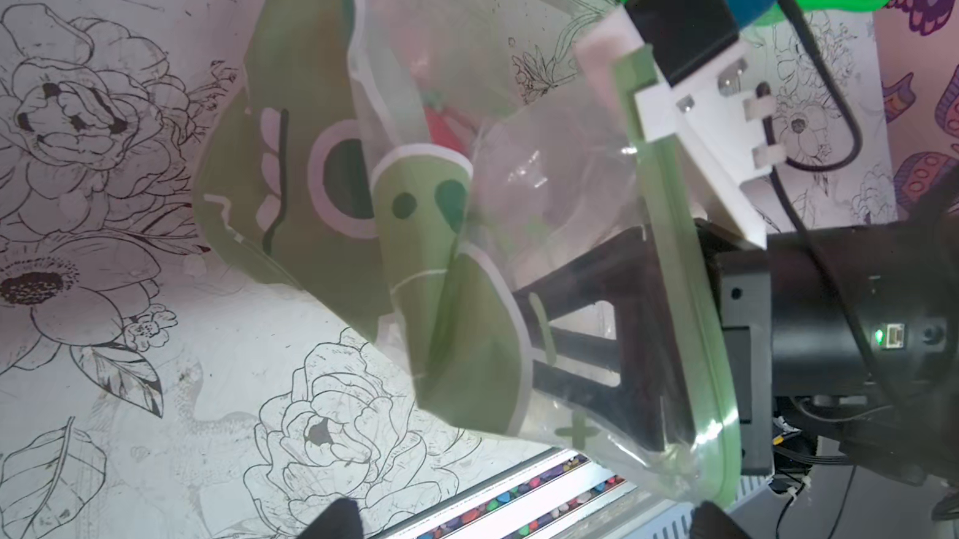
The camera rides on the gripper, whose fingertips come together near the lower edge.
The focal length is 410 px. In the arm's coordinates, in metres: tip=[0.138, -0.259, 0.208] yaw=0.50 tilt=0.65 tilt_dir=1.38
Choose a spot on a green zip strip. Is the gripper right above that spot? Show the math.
Green zip strip: at (635, 74)
Where the gripper would land: (399, 378)
Gap right in the image: about 0.042 m
Gap up in the image: about 0.112 m
Image right, in the arm's axes = (cos(yaw), sin(yaw)) = (cos(0.50), sin(0.50)) = (0.878, 0.479)
Image up, in the arm's axes = (-sin(yaw), cos(yaw)) = (-0.479, 0.878)
Move = gap right * image right + gap up * image up = 0.042 * (0.878, 0.479) + 0.112 * (-0.479, 0.878) = (-0.017, 0.118) m
New position = tip + move = (0.138, -0.259) + (-0.017, 0.118) = (0.121, -0.141) m
Distance to move = sqrt((-0.017)^2 + 0.118^2) = 0.119 m
Lined up (within 0.02 m)? 0.119 >= 0.02, so no
